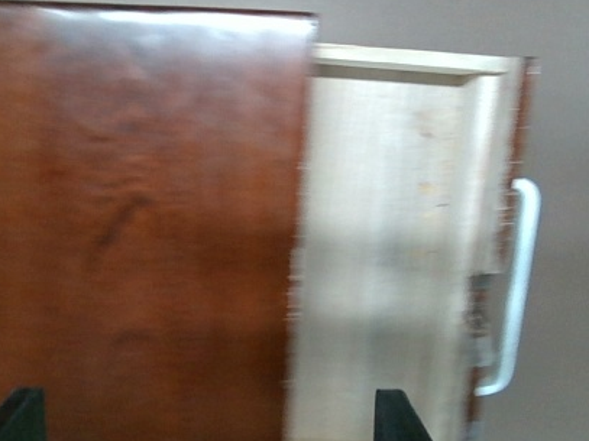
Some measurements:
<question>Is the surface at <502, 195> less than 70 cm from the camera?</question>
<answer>Yes.</answer>
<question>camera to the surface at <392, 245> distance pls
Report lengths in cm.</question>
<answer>44.2 cm.</answer>
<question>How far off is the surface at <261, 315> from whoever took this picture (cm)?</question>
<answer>35.6 cm.</answer>
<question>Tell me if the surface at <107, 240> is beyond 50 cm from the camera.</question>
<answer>No.</answer>
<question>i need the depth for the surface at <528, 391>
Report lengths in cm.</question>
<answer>60.2 cm.</answer>
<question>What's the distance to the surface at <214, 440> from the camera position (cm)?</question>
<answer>37.3 cm.</answer>
